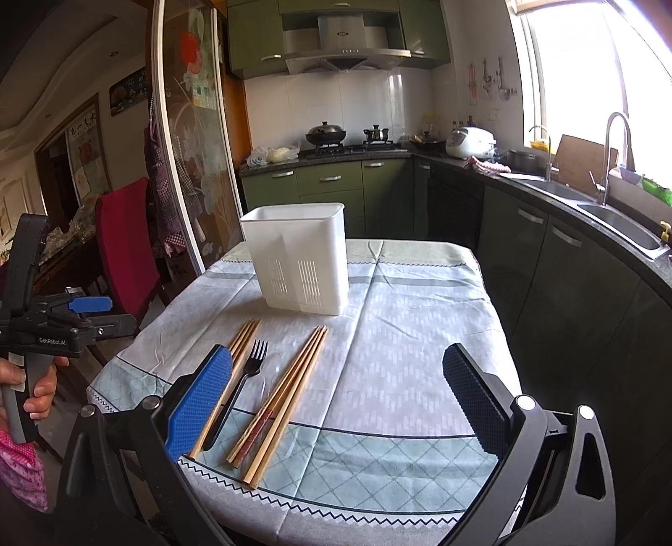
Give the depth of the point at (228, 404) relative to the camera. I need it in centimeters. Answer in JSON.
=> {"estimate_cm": 26.8}
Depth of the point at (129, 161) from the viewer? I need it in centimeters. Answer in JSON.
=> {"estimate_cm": 191.4}
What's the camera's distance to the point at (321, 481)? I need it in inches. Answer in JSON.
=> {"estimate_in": 7.4}
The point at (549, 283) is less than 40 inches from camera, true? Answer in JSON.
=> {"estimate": true}
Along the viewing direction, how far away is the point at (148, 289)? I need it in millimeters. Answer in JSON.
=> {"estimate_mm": 1116}
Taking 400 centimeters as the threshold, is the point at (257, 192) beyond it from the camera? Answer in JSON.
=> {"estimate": false}
